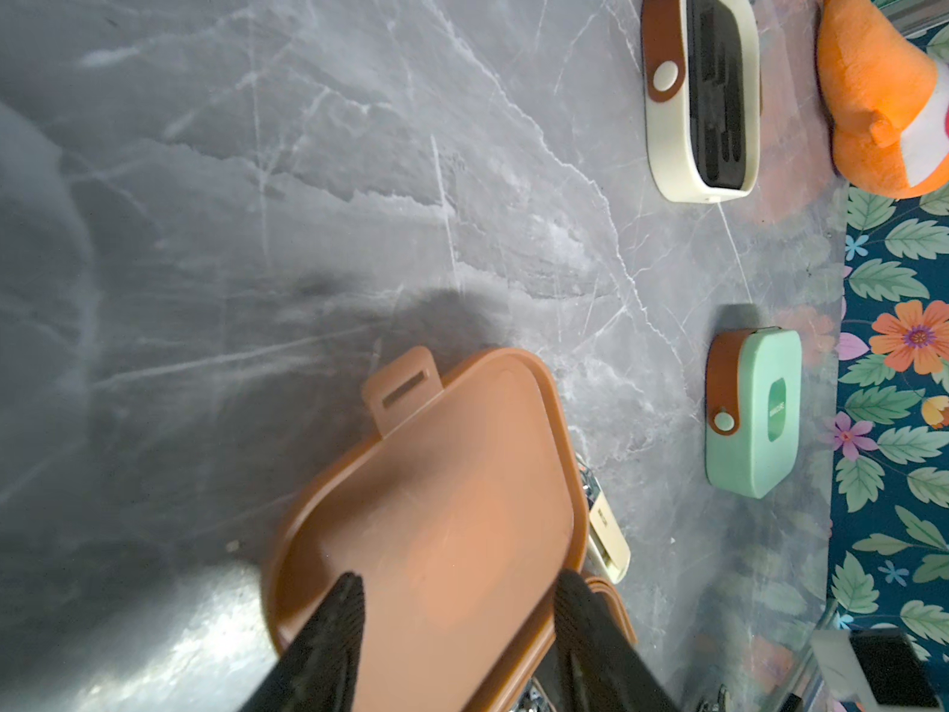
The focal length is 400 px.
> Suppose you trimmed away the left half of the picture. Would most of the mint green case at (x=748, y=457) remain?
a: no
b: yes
b
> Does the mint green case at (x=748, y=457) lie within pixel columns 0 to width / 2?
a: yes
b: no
b
